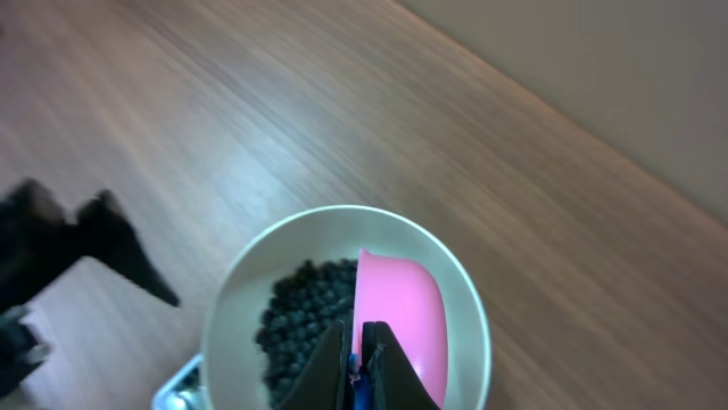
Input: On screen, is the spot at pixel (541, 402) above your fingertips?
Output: No.
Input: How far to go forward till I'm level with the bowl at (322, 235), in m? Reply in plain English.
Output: Roughly 0.164 metres ahead of the tips.
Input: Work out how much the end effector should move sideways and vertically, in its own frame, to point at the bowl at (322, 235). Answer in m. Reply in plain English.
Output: Shift 0.029 metres left and 0.061 metres down.
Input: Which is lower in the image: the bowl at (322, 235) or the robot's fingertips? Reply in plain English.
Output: In the image, the robot's fingertips appear lower than the bowl at (322, 235).
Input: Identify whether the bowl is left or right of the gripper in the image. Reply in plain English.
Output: Left, no doubt.
